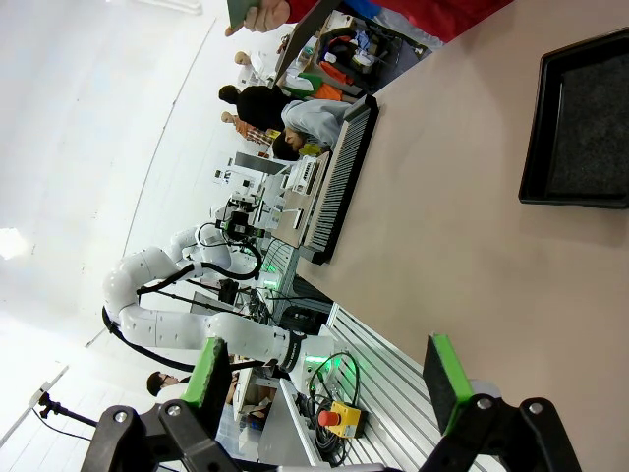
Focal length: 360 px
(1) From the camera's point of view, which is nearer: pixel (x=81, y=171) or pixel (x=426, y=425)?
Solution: Pixel (x=426, y=425).
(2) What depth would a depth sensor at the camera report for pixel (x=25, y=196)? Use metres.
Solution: Approximately 4.004 m.
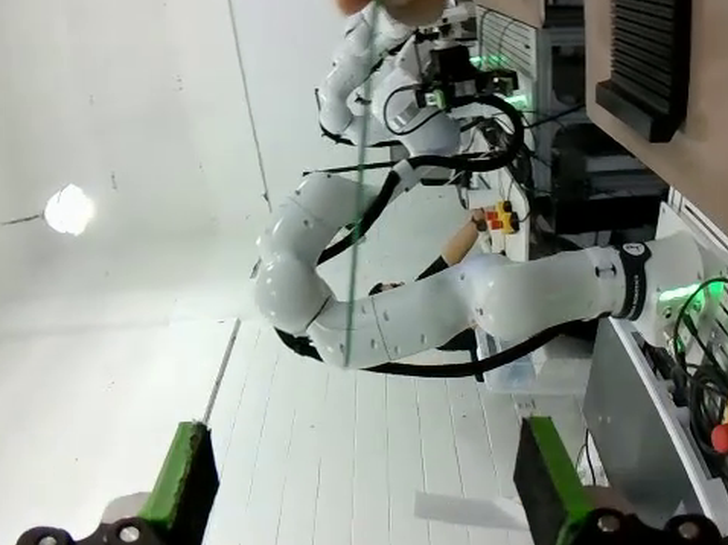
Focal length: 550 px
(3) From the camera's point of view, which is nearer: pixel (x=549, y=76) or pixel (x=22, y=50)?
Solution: Pixel (x=549, y=76).
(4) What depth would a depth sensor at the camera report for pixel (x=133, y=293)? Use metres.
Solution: Approximately 4.557 m.
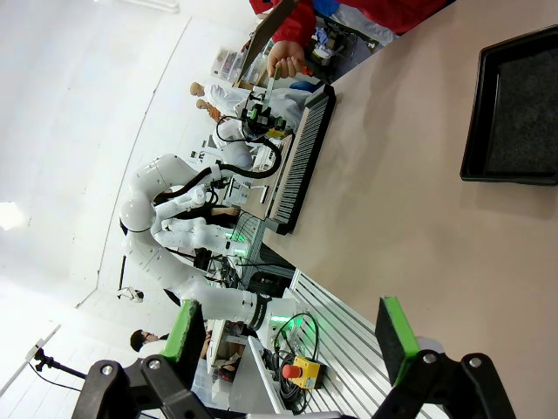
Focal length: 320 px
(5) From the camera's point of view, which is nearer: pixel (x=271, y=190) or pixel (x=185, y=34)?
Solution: Pixel (x=271, y=190).
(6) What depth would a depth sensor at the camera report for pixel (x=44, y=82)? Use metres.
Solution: Approximately 3.882 m.
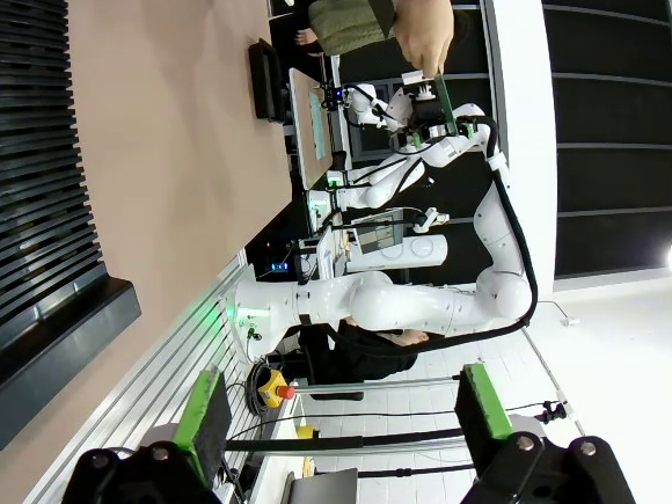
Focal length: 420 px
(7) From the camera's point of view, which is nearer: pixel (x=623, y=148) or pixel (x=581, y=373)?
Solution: Pixel (x=581, y=373).
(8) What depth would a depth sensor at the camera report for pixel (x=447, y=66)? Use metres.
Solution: Approximately 4.385 m.
